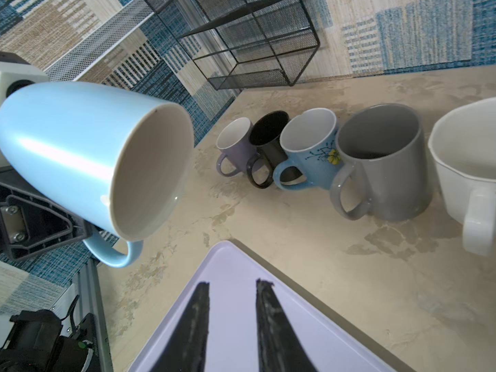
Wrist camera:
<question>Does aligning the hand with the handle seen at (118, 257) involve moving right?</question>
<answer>nope</answer>
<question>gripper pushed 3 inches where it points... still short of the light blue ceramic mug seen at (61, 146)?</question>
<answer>nope</answer>
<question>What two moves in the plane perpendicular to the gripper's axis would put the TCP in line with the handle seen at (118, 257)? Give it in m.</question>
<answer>0.081 meters to the left, 0.044 meters down</answer>
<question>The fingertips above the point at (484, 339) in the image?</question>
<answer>yep</answer>
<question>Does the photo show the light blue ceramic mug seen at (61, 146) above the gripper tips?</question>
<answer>yep</answer>
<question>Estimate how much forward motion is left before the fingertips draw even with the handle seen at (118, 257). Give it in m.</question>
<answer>0.060 meters</answer>
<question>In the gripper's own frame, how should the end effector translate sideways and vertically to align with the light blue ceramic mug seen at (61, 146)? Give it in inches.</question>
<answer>3.4 inches to the left, 1.7 inches up</answer>
